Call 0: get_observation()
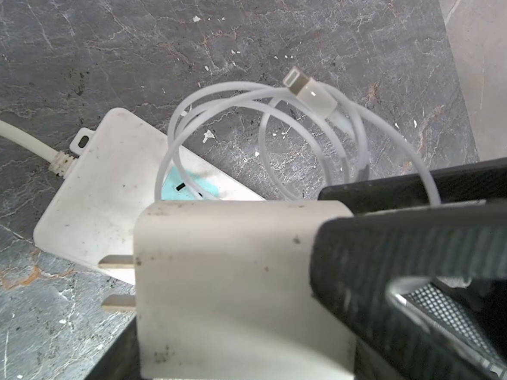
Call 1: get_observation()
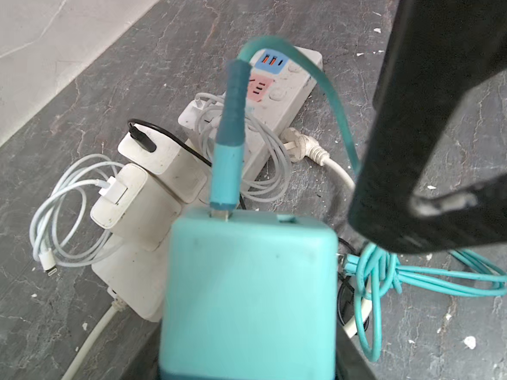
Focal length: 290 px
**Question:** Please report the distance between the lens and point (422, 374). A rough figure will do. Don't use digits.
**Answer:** twenty-one centimetres

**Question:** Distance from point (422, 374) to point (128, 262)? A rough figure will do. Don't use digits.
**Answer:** twenty-three centimetres

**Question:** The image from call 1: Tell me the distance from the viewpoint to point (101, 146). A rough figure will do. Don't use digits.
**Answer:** thirty-six centimetres

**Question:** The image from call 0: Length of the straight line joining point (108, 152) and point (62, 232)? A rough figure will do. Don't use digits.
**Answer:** four centimetres

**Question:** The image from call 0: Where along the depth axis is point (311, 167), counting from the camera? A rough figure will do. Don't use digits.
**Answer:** twenty-eight centimetres

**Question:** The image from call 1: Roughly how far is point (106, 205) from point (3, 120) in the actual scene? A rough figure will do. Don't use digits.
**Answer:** thirty-five centimetres

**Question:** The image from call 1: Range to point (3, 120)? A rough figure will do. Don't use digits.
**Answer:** forty-one centimetres

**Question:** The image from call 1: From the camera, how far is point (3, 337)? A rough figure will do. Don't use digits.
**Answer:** twenty-seven centimetres

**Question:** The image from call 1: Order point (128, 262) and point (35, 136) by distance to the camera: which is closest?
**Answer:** point (128, 262)

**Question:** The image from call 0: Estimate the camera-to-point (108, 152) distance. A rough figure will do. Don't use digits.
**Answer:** fifteen centimetres

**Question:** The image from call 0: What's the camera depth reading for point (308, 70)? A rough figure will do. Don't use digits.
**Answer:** twenty-nine centimetres

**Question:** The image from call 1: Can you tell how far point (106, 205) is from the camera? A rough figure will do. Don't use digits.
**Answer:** twenty-one centimetres

